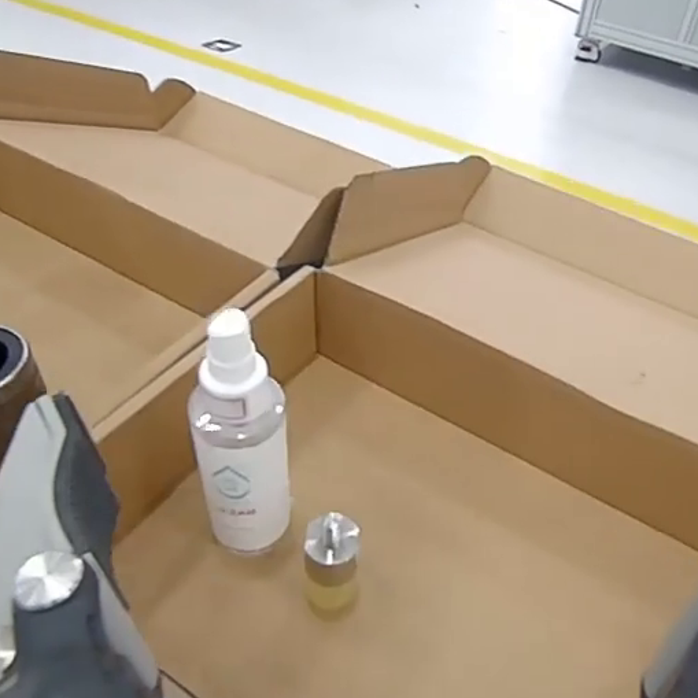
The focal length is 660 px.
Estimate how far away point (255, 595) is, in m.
0.313
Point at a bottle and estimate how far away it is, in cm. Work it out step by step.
Pixel: (242, 451)
Edges: (190, 434), (285, 429)
Span in the image = √((285 − 190)² + (434 − 429)²) = 95 px
True span ≈ 3.9 cm
Depth = focal length × true span ÷ span in the image = 660 × 3.9 ÷ 95 = 27.1 cm
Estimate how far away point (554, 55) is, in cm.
276.6
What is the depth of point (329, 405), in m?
0.401
